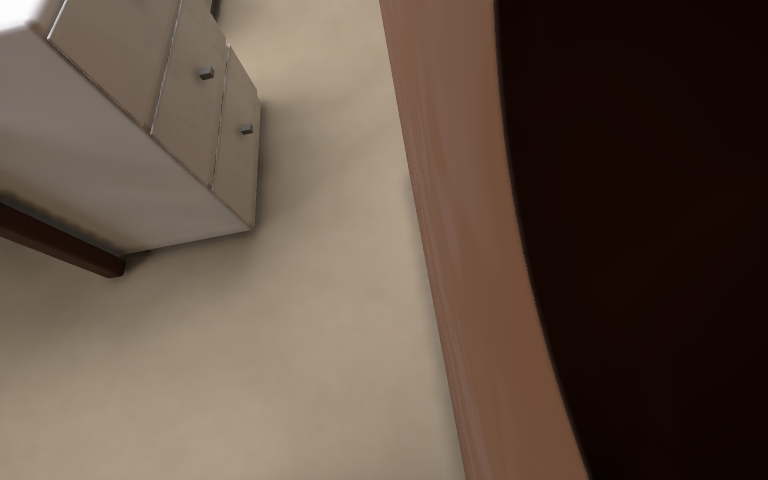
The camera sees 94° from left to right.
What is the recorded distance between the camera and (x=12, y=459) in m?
0.99

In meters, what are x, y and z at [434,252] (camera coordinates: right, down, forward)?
(0.021, 0.005, 0.151)

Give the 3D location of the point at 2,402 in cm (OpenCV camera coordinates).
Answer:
(-114.2, 48.6, 107.3)

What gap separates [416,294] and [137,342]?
0.85 m

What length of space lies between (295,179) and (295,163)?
0.231 feet

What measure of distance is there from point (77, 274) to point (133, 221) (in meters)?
0.40

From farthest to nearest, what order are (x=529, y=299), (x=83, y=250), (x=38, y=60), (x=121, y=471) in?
(x=83, y=250)
(x=121, y=471)
(x=38, y=60)
(x=529, y=299)

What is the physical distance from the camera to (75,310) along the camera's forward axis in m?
1.17

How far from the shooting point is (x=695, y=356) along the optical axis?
48 mm

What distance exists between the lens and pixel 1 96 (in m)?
0.65

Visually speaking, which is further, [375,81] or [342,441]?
[375,81]

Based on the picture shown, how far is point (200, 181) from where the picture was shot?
0.93 m

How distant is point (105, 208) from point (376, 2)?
1.37 meters

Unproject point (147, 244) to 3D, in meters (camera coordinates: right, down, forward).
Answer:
(-0.780, 0.015, 1.182)

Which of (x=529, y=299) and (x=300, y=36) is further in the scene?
(x=300, y=36)

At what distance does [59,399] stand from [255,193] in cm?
82.6

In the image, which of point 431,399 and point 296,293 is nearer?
point 431,399

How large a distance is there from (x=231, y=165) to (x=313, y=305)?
0.49m

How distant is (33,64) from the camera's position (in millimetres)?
608

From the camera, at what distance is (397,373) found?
3.022ft

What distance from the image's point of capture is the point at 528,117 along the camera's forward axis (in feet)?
0.30

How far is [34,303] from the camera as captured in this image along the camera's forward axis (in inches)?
47.64

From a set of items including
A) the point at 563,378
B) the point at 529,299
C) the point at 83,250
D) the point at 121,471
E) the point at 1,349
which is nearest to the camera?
the point at 529,299
